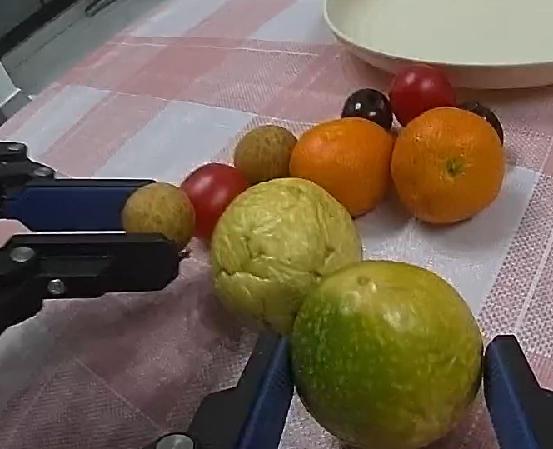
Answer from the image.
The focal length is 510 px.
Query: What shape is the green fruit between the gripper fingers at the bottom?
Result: Round, like a ball
Query: How far is the brown longan at (158, 210) from where the picture was taken?
Result: I'd estimate 17 cm.
Query: Let me know whether the green passion fruit at (387, 358) is farther from the camera than 4 cm.
Result: yes
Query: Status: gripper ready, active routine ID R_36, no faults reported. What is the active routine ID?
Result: R_36
Query: Is it the case that the empty cream plate at (491, 8) lies farther from the camera than the yellow-green guava-like fruit at (283, 254)?
Result: yes
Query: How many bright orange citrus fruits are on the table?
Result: Two
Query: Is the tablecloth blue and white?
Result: No, the tablecloth is pink and white.
Query: So how far is the brown longan at (158, 210) from the green passion fruit at (387, 358)?
Result: 10 cm
